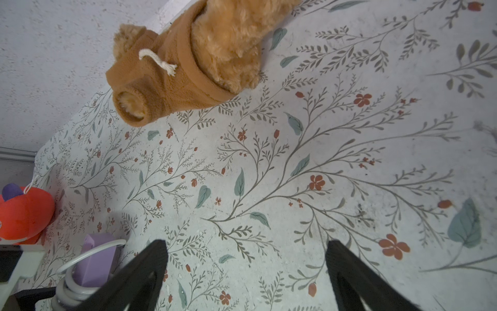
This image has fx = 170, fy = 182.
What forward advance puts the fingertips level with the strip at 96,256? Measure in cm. 10.5 centimetres
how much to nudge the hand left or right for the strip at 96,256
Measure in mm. left 230 millimetres
